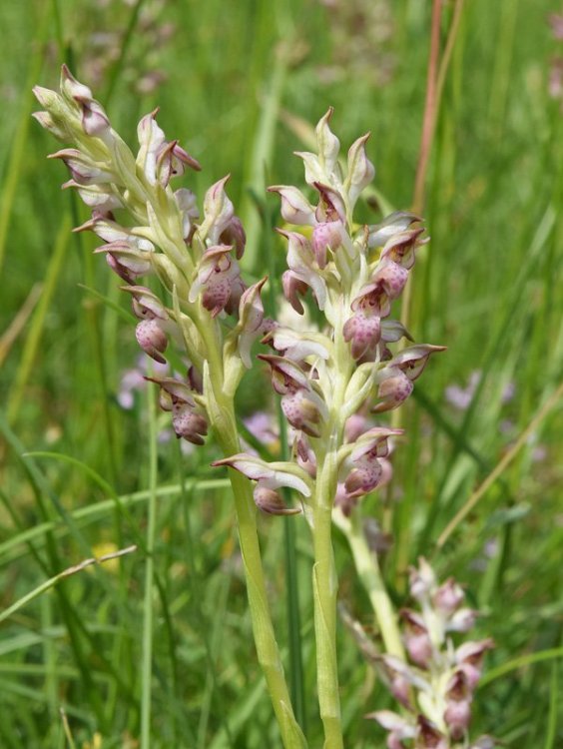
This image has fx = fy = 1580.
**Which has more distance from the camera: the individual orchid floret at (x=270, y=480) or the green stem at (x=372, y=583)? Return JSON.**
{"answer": "green stem"}

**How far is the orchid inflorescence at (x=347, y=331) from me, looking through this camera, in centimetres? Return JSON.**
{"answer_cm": 25.8}

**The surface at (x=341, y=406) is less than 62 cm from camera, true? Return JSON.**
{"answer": true}

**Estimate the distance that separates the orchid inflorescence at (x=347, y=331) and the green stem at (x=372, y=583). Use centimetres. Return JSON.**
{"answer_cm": 10.7}

